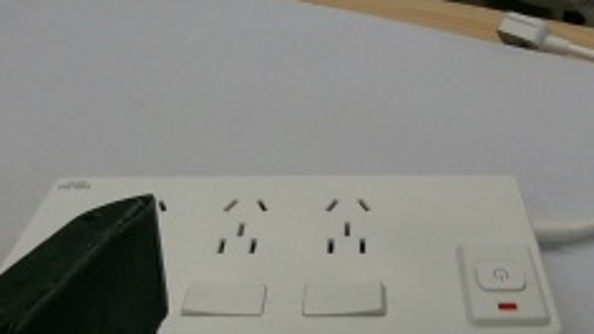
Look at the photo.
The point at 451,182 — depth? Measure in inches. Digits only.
9.4
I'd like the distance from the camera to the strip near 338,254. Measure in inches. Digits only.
8.4
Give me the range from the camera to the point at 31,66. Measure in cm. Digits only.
40.7
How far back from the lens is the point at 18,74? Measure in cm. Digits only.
40.0
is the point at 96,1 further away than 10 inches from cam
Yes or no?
yes
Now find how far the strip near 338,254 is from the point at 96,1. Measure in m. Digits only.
0.372
